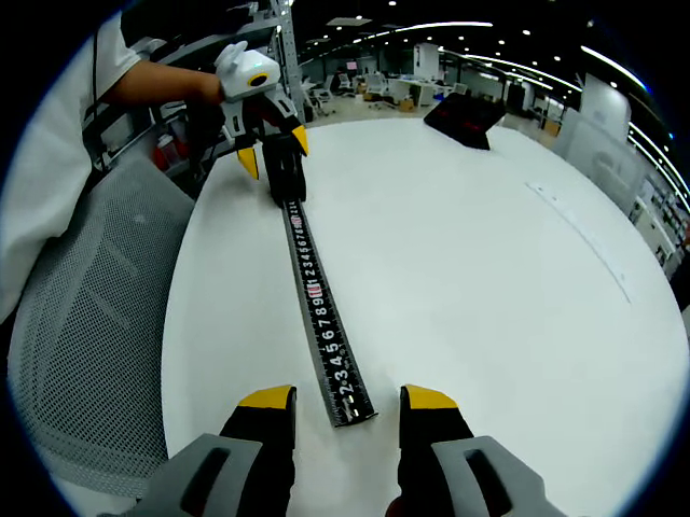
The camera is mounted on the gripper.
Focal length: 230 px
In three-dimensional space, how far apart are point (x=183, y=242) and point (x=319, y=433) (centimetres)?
They're about 28.2 cm apart.
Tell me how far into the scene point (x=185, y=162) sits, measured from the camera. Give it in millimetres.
I'd estimate 801 mm.
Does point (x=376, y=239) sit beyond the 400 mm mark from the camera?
no
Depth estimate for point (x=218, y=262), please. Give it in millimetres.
221 mm.
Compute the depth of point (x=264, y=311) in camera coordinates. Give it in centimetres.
Looks like 18.0 cm.
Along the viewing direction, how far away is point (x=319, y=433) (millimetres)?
121 mm, roughly.
